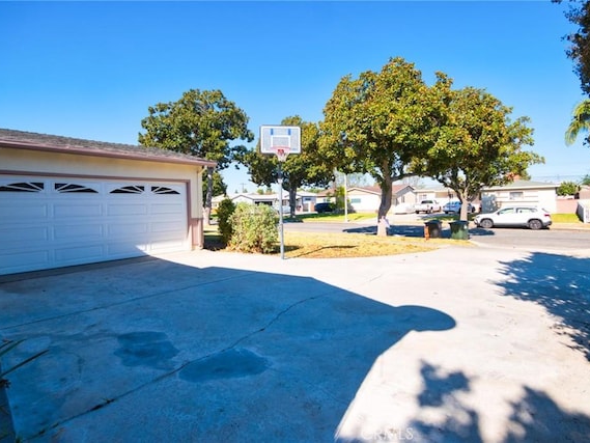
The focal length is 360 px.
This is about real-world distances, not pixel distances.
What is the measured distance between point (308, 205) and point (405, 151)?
2134 inches

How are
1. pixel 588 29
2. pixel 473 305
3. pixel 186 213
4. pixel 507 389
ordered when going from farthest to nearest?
1. pixel 186 213
2. pixel 473 305
3. pixel 588 29
4. pixel 507 389

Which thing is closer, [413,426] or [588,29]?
[413,426]

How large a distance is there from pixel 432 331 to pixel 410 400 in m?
1.69

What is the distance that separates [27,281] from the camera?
7.25 m

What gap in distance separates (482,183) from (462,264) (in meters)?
19.3

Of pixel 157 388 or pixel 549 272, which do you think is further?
pixel 549 272

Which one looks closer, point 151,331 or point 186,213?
point 151,331

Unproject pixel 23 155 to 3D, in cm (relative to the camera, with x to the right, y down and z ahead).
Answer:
(-630, -154, 818)

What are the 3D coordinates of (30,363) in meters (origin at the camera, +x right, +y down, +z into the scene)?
(-2.64, 1.41, 3.52)

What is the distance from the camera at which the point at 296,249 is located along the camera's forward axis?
1239 centimetres

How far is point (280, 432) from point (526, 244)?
15.8 meters

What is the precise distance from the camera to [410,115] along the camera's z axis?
44.2ft

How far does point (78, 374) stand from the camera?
3.30 m

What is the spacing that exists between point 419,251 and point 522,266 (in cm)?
313

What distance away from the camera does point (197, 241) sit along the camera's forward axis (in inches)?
466

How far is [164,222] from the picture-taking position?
1107 centimetres

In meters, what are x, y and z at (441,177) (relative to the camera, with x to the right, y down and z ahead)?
(10.73, -3.21, 26.46)

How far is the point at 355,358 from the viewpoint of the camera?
364 cm

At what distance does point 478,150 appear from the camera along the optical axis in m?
15.4

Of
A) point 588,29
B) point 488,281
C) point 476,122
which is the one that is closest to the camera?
point 588,29

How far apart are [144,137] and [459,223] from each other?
24652mm

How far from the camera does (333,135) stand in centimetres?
1533
